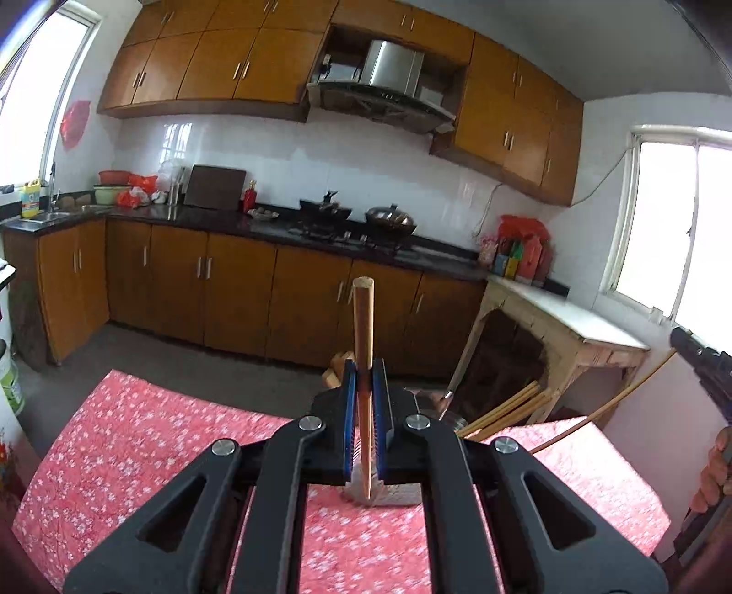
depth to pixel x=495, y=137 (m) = 1.4
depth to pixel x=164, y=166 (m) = 1.5
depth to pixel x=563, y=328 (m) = 0.9
